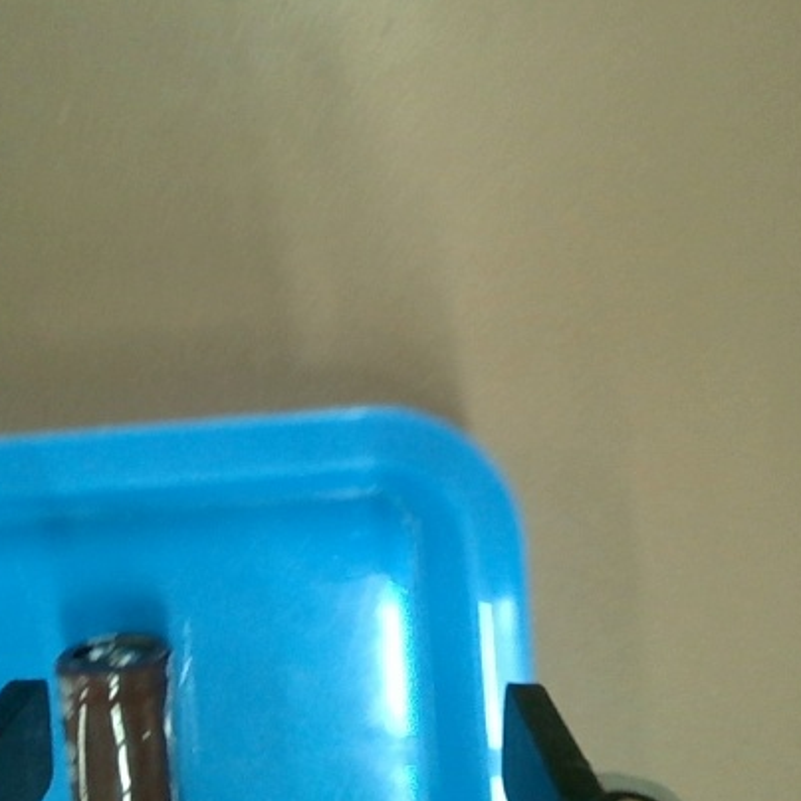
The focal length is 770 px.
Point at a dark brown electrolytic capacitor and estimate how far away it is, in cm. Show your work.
Position in the image: (114, 679)
Opposite edges: (69, 772), (168, 765)
Apparent span = sqrt((168 - 69)^2 + (772 - 765)^2) = 99 px
Physical span: about 2.3 cm
Depth = focal length * physical span / apparent span = 770 * 2.3 / 99 = 17.9 cm
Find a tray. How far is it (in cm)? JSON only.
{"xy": [326, 560], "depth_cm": 21.4}
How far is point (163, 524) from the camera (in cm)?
21.2
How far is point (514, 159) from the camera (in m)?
0.21
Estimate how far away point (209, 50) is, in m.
0.20
